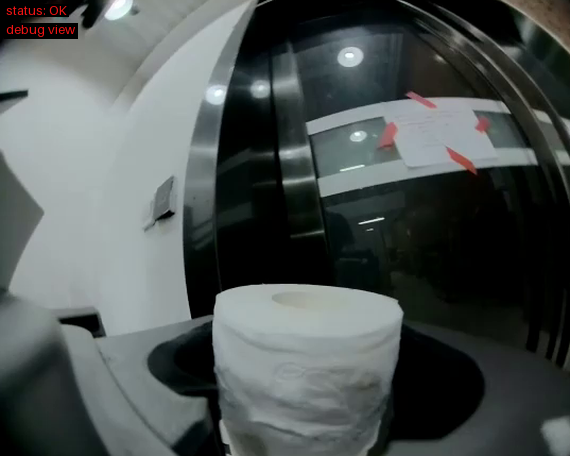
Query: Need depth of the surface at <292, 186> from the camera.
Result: about 41.0 cm
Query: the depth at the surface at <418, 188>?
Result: about 29.0 cm
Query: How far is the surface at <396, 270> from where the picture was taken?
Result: about 28.8 cm
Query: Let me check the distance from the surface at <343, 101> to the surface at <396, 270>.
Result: about 49.6 cm
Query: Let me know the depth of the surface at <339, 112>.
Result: about 40.0 cm
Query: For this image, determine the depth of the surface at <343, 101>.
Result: about 40.0 cm
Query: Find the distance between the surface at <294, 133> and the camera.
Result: about 43.9 cm
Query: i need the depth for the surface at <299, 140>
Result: about 42.8 cm
